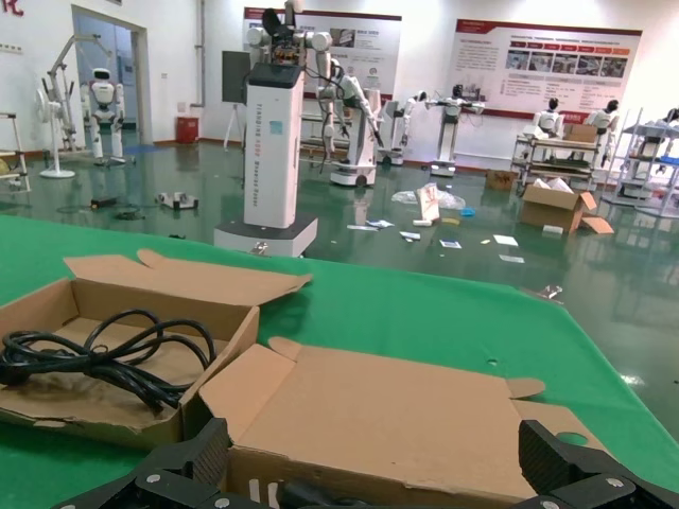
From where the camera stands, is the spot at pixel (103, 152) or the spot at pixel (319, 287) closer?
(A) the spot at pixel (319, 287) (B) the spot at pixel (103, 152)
(A)
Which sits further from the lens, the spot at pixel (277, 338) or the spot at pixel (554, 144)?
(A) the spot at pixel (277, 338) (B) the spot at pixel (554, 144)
(B)
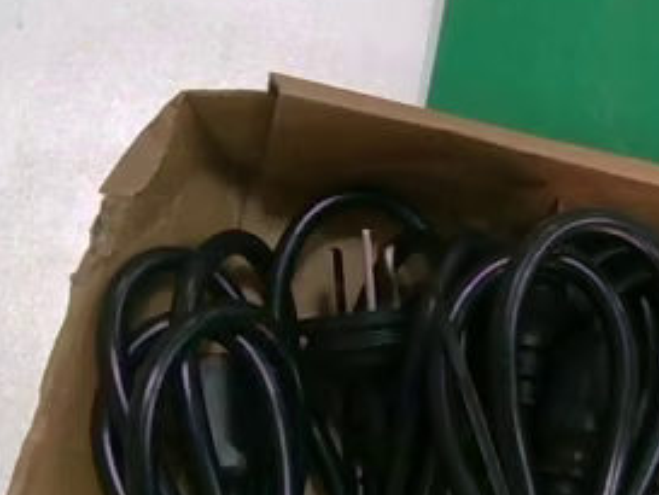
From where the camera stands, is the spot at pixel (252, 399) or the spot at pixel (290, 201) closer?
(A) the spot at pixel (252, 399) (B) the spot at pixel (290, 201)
(A)
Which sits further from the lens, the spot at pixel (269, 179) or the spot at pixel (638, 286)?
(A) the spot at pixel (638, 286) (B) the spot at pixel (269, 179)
(B)
